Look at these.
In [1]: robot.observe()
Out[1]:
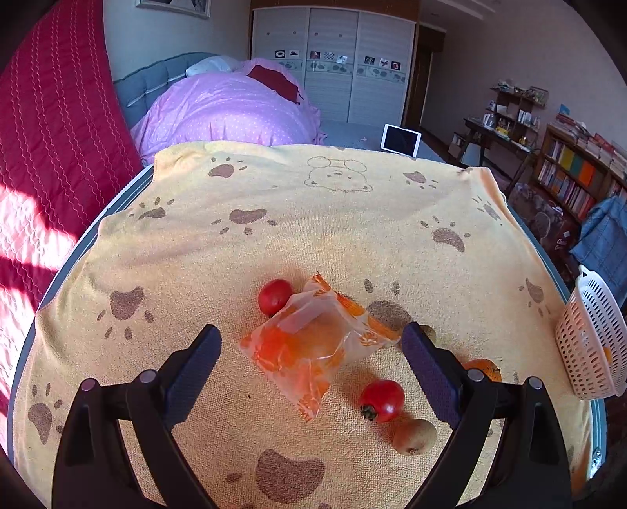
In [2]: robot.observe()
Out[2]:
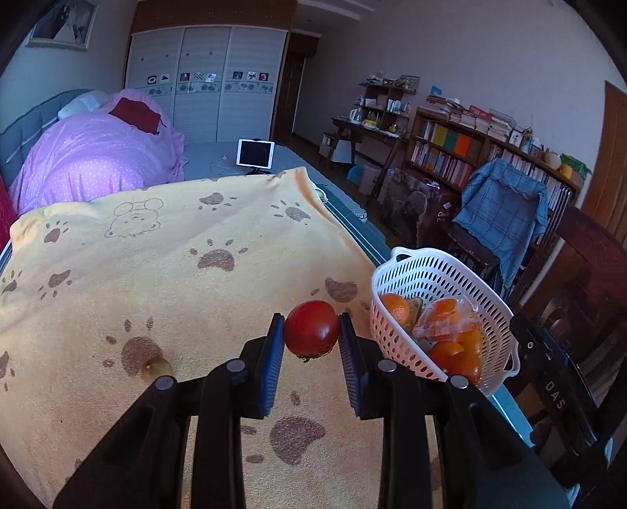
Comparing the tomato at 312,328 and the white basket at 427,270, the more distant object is the white basket.
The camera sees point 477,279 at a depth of 24.7 cm.
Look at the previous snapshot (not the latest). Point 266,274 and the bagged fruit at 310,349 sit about 10.0 cm from each other.
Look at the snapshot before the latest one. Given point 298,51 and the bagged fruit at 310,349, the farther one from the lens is point 298,51.
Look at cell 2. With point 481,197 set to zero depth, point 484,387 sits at -114.4 cm.
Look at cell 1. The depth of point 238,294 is 19.6 cm.
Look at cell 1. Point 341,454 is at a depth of 11.5 cm.
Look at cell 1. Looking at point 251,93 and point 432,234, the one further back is point 251,93.
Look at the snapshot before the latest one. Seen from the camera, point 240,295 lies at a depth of 19.5 cm.
